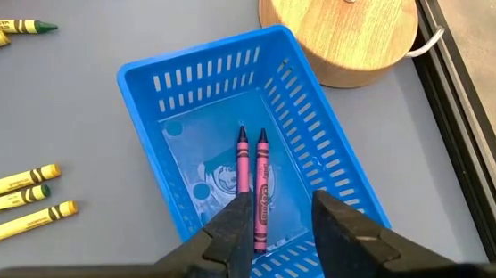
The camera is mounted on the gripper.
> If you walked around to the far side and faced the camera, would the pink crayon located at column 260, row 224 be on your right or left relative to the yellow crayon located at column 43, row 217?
Left
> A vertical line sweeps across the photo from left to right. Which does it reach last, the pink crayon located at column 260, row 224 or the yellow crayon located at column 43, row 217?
The pink crayon
